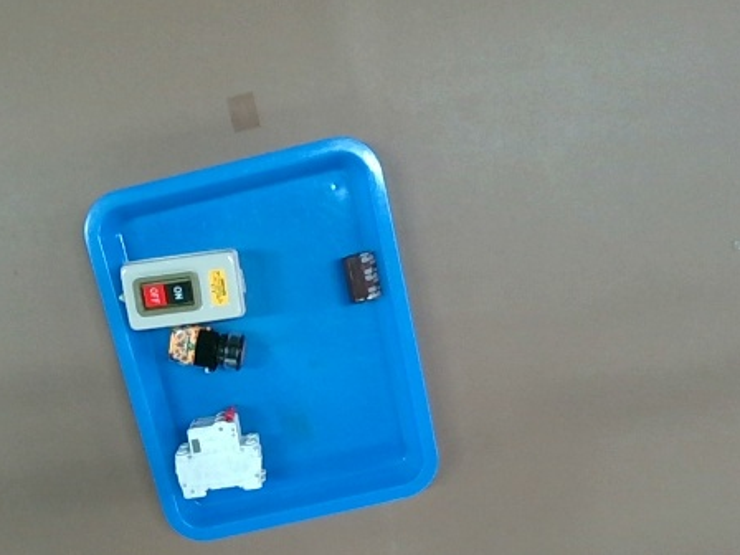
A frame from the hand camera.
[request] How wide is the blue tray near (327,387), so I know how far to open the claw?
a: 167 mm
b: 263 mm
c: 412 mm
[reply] b: 263 mm
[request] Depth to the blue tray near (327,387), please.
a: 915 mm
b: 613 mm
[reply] b: 613 mm
